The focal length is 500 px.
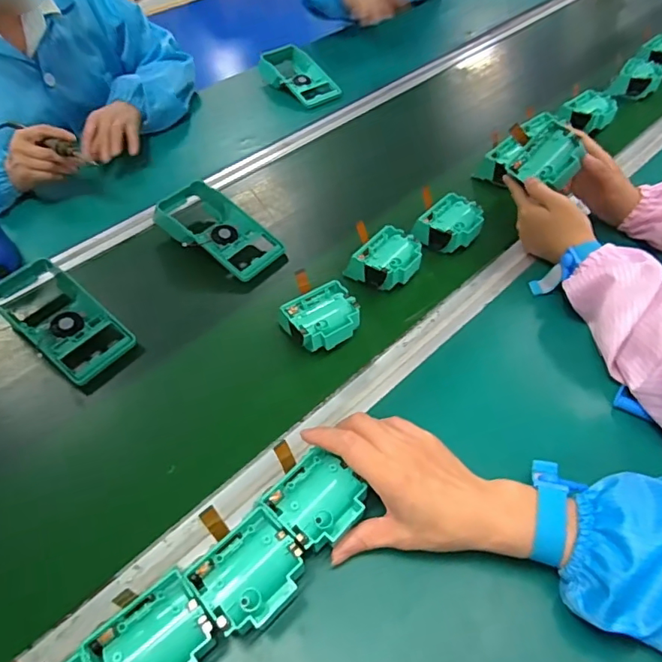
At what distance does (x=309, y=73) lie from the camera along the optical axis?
0.978 m

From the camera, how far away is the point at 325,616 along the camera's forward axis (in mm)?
371

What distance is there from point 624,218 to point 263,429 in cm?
50.1

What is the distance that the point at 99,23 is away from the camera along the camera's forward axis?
0.878m

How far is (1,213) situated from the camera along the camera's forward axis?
0.765 m

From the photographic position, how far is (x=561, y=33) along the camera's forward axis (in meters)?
1.576

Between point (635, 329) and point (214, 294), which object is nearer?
point (635, 329)

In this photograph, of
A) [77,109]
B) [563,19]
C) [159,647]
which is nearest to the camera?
[159,647]

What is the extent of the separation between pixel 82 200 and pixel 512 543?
0.760 metres

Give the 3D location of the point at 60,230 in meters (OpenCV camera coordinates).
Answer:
(-0.399, -0.148, 0.734)

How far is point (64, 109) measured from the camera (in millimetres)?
878

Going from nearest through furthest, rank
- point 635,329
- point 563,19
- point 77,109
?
point 635,329 → point 77,109 → point 563,19

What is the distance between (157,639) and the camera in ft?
1.098

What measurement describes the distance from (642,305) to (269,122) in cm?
68.5

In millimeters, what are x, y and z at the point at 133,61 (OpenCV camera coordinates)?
(-373, -509, 941)

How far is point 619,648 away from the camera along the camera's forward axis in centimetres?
35.0

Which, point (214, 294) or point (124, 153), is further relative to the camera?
point (124, 153)

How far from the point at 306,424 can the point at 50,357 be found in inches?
11.64

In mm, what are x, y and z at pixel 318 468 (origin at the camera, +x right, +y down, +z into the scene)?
(-10, 113, 409)

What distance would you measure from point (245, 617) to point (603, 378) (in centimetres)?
39.4

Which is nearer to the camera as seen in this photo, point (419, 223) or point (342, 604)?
point (342, 604)

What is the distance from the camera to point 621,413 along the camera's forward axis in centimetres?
47.0

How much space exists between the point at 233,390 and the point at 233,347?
5.6cm
